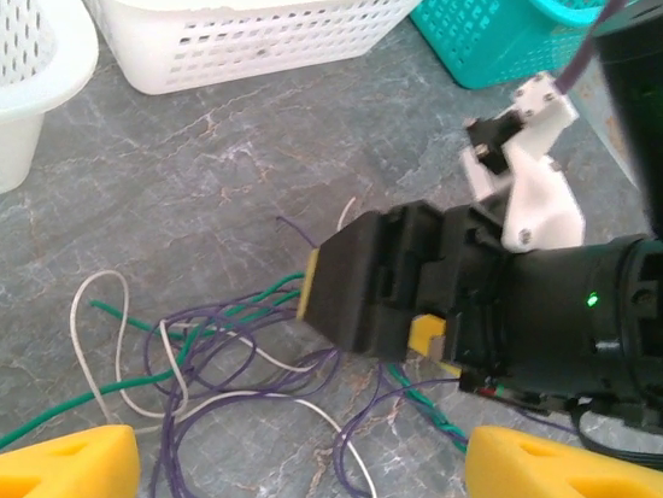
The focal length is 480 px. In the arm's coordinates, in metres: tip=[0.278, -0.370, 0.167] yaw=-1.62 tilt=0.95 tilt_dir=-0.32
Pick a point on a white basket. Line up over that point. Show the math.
White basket: pixel (5, 50)
Going straight down, the gripper lands at: (192, 481)
Offset right in the picture: about -0.116 m
Offset up in the picture: about 0.192 m
Picture right, in the arm's axes = (cos(yaw), sin(yaw)) = (cos(-1.62), sin(-1.62)) = (-0.049, -0.999)
Picture up, in the arm's axes = (-sin(yaw), cos(yaw)) = (0.999, -0.049)
Move = offset right * picture right + offset up * picture up = -0.116 * (-0.049, -0.999) + 0.192 * (0.999, -0.049) = (0.197, 0.106) m
Target = tip + move = (0.278, -0.370) + (0.197, 0.106) = (0.475, -0.264) m
Distance to move = sqrt(0.197^2 + 0.106^2) = 0.224 m
Lined up before moving (within 0.02 m)? 0.224 >= 0.02, so no
